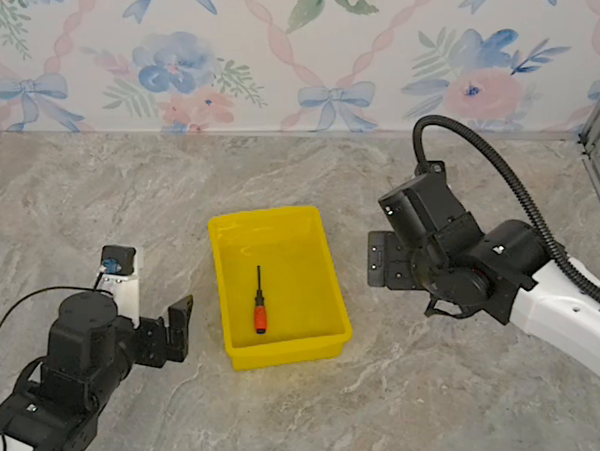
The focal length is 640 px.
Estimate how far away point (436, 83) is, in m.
1.168
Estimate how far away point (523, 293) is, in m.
0.527
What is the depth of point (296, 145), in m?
1.216
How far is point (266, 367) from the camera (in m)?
0.933
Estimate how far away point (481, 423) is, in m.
0.888
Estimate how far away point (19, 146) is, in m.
1.223
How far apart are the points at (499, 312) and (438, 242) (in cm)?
8.2
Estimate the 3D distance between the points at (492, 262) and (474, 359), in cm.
45.9
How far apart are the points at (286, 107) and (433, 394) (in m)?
0.579
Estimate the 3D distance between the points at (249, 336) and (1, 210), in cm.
49.7
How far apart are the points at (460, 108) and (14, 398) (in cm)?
94.3
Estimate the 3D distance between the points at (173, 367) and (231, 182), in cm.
36.4
